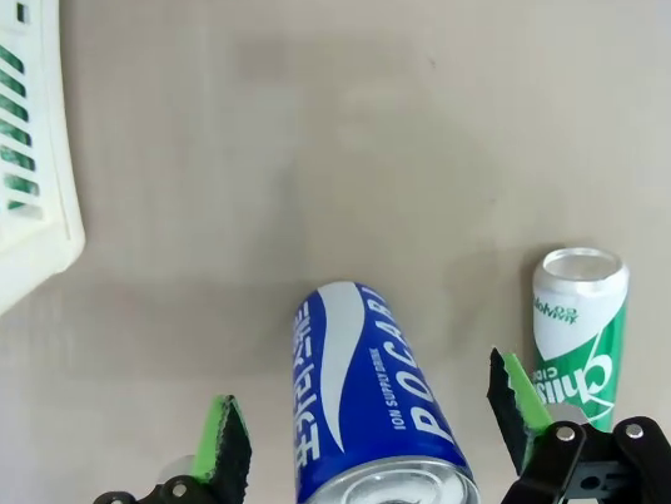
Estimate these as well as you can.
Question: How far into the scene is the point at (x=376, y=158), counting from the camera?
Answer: around 210mm

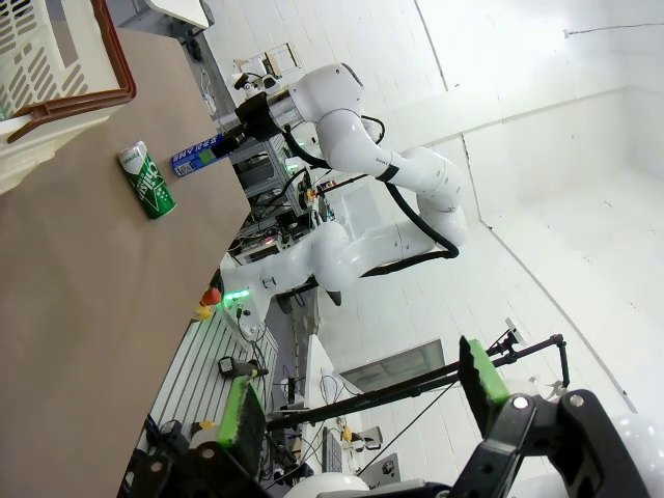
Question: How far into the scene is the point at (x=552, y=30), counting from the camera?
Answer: around 2824mm

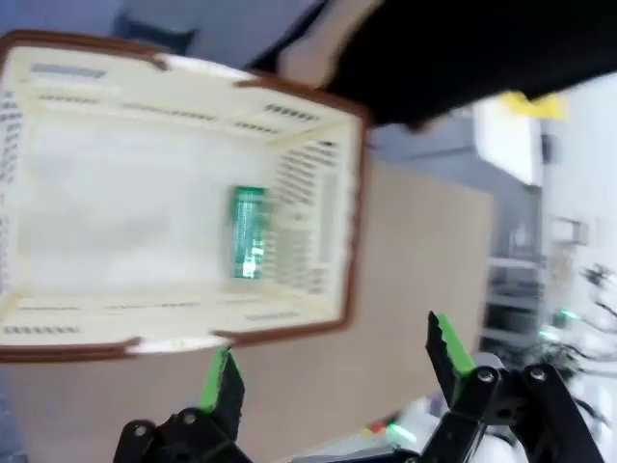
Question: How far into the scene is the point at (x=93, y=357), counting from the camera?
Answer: around 226mm

